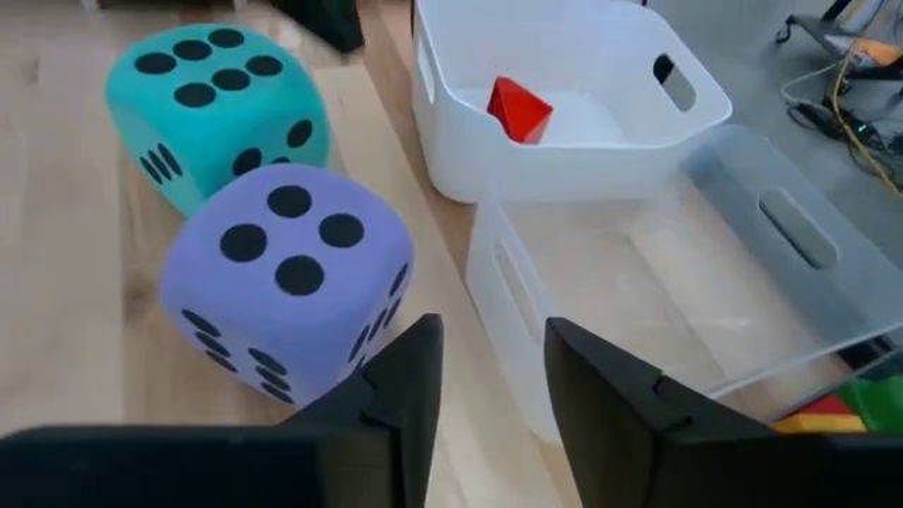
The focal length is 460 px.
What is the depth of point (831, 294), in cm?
25.8
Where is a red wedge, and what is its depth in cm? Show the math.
Position in the image: (518, 109)
Endpoints: (489, 98), (545, 126)
Apparent span = √((545 - 489)² + (126 - 98)²) = 63 px
Actual span ≈ 4.7 cm
Distance = focal length · actual span / apparent span = 460 · 4.7 / 63 = 34.3 cm
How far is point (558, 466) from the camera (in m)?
0.225
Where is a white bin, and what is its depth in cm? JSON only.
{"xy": [566, 155], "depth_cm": 27.9}
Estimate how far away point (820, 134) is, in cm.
219.9
